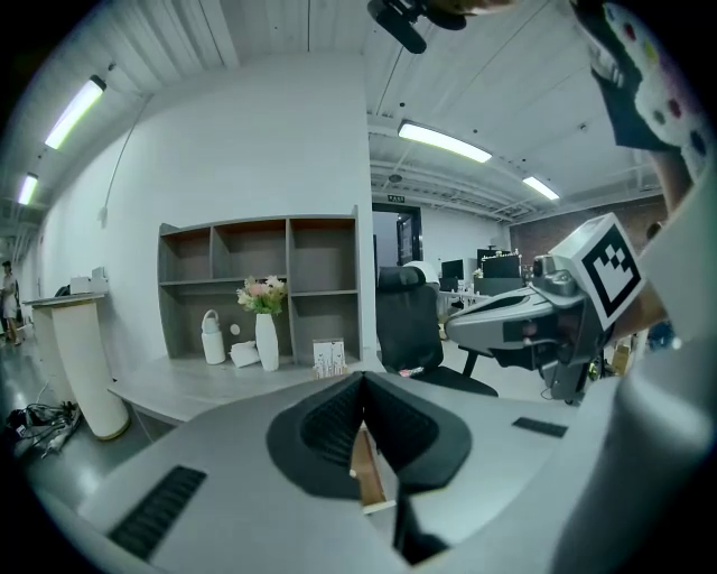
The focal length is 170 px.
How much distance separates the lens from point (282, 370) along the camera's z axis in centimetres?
54.4

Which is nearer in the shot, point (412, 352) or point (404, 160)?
point (412, 352)

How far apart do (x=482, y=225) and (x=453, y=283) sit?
2.213 meters

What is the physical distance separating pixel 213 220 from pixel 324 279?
59.5cm

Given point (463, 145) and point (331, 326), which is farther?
point (463, 145)

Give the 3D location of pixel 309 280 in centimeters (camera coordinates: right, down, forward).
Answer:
(-20.7, -2.8, 68.9)

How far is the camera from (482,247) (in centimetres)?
349.7

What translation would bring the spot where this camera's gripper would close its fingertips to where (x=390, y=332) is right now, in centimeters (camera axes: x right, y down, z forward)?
(17.9, 21.6, 87.0)

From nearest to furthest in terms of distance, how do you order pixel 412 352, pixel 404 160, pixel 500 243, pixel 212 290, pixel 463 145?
pixel 212 290 → pixel 412 352 → pixel 463 145 → pixel 404 160 → pixel 500 243

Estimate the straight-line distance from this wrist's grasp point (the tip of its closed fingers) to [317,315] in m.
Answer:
0.629

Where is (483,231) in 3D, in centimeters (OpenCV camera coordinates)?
(305.8, -138.2, 349.1)

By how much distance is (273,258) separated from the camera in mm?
659

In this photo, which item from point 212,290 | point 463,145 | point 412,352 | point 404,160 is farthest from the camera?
point 404,160

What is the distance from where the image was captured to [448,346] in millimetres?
2255

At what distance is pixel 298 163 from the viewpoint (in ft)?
2.128

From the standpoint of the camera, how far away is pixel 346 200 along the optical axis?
27.63 inches

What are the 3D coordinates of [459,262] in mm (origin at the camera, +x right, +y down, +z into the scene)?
(1686, -413, 2564)

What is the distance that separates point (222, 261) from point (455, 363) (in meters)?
2.338

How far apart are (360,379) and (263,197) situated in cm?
81.7

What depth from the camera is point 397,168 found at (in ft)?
6.891

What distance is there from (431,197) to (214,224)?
365.3 centimetres

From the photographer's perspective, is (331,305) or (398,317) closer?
(331,305)

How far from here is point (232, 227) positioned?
21.44 inches

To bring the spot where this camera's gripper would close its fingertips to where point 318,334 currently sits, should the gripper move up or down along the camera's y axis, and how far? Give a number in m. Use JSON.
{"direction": "down", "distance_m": 0.153}

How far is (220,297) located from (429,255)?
136.04 inches

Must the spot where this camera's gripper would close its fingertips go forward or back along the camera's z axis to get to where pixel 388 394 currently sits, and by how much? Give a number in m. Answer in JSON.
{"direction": "back", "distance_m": 0.029}

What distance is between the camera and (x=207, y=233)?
549 millimetres
